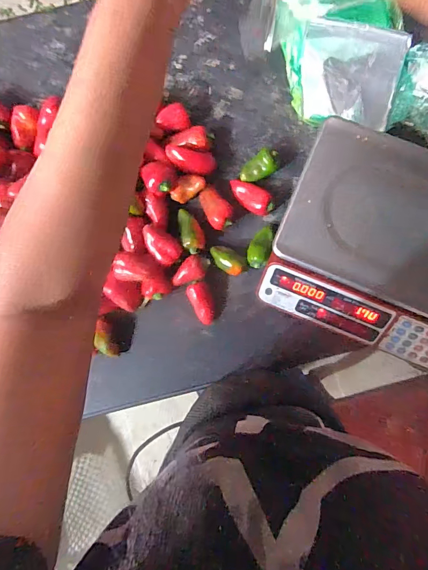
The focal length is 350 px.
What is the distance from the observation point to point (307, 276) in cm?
53.3

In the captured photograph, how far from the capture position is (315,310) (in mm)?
564

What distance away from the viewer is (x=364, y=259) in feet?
1.600

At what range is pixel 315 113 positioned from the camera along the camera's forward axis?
57.3 centimetres

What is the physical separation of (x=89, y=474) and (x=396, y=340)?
4.175 ft

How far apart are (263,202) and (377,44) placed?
13.40 inches

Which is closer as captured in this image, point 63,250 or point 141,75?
point 141,75

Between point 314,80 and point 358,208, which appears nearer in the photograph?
point 358,208

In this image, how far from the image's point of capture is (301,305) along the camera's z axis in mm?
568

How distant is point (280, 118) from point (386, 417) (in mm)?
773

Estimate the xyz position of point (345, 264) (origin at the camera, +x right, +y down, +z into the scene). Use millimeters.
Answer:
(196, -32, 499)

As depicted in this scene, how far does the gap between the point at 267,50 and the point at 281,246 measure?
37.8cm

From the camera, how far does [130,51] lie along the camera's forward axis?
0.200 metres

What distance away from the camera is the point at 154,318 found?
0.659 metres

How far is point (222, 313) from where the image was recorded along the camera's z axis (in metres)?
0.637

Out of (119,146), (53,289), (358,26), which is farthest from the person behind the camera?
(358,26)

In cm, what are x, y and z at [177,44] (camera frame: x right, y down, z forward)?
(-6.5, -44.8, 62.7)

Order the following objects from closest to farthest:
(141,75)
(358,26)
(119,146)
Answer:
1. (141,75)
2. (119,146)
3. (358,26)

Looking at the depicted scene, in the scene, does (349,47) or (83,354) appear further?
(349,47)

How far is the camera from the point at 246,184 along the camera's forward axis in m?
0.600

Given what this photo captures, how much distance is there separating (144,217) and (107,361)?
254mm

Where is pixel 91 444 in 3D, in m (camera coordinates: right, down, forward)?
(-0.432, 0.571, 1.434)
